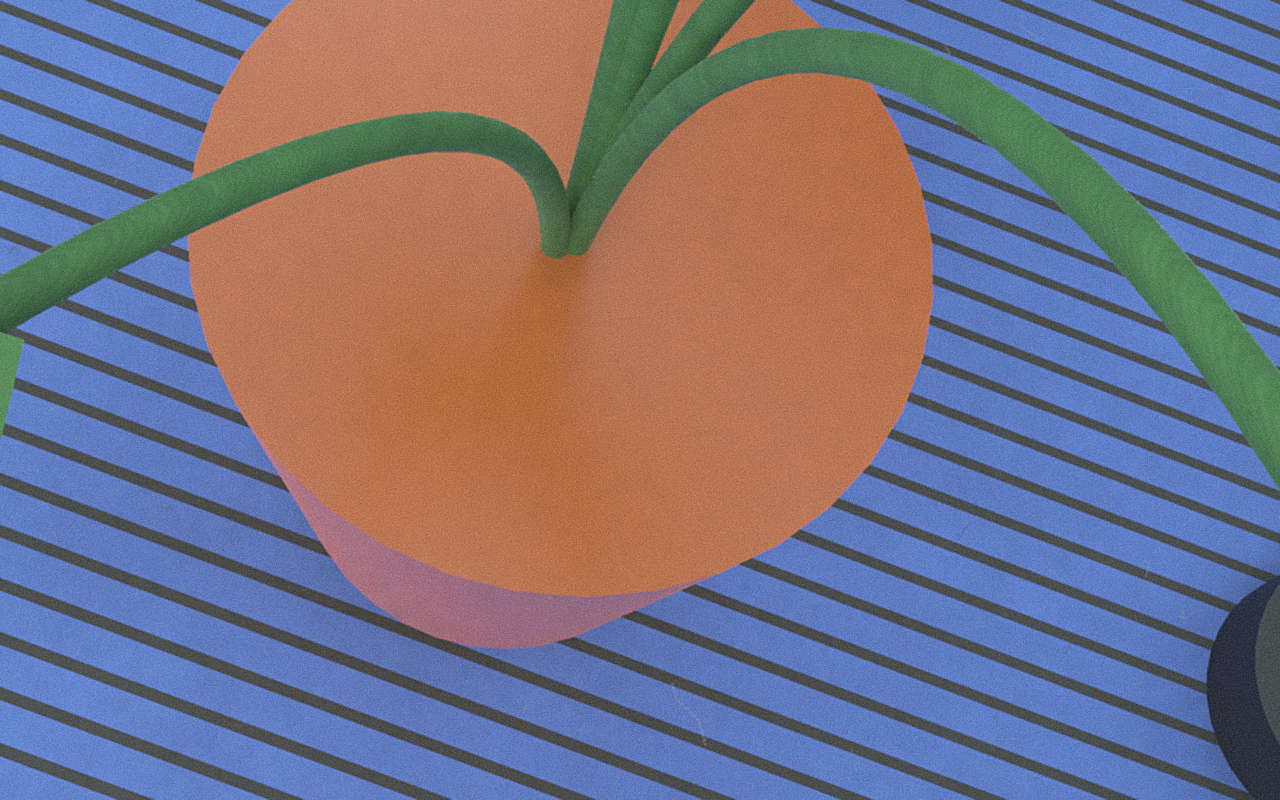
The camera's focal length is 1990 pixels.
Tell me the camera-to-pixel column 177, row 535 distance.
Roughly 0.329 m from the viewpoint.
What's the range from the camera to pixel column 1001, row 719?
Its depth is about 0.342 m.
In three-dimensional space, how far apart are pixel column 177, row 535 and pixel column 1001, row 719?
0.143 m or so.
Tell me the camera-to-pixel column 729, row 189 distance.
Pixel column 729, row 189 sits about 0.268 m away.
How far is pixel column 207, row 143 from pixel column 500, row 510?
That's roughly 0.062 m.
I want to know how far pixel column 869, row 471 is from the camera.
Roughly 0.354 m from the viewpoint.
